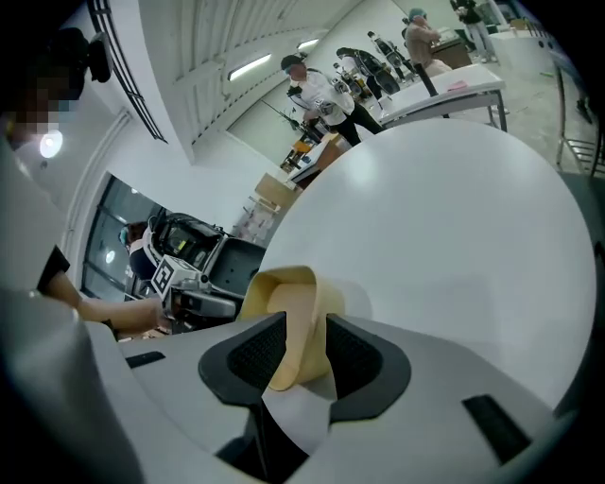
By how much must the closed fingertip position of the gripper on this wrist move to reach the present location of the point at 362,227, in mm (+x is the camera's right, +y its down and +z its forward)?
(82, -75, 67)

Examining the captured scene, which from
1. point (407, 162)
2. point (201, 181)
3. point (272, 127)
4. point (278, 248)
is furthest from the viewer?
point (272, 127)

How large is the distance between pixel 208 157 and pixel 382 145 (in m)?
4.167

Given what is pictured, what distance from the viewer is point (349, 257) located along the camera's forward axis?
171 millimetres

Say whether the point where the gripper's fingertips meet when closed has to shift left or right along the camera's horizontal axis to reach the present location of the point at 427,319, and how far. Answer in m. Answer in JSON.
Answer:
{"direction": "right", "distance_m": 0.101}

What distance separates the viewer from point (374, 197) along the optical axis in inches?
6.93

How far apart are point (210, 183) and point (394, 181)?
156.46 inches

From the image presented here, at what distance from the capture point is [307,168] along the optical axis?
138.5 centimetres

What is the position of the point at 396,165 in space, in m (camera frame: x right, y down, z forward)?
(0.129, -0.110, 0.164)

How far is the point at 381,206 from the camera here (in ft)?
0.529

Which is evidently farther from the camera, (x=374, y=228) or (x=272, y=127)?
(x=272, y=127)

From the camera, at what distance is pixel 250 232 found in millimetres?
3165

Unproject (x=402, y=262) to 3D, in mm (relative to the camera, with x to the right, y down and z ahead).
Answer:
(93, 16, 118)

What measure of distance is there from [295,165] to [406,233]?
1.612 metres

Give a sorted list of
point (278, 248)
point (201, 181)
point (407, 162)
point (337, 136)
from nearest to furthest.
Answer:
point (407, 162), point (278, 248), point (337, 136), point (201, 181)

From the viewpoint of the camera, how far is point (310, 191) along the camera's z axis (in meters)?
0.353

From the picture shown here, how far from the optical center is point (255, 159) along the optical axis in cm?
345.3

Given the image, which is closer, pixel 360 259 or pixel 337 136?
pixel 360 259

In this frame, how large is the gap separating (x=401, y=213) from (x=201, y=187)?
4.020m

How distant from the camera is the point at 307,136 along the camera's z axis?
3798 mm

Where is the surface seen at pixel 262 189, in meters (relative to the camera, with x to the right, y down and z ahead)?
(-1.085, -1.463, 3.580)

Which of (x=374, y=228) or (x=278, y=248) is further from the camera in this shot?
(x=278, y=248)

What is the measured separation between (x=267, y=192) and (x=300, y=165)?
7.947ft

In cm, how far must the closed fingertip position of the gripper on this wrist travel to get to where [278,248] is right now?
25.3

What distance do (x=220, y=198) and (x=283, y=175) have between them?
1.816 metres

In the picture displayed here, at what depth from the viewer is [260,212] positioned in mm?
3273
